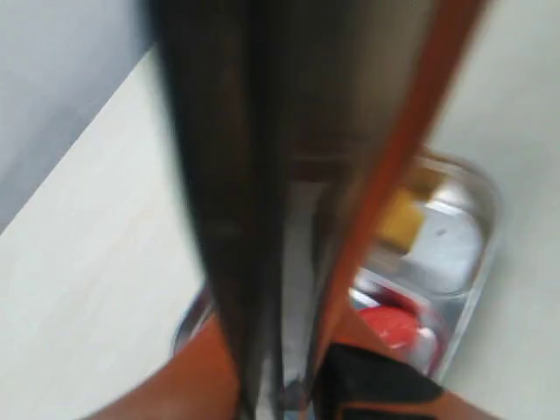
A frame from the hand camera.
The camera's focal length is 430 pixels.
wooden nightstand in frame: No
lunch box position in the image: (479, 229)
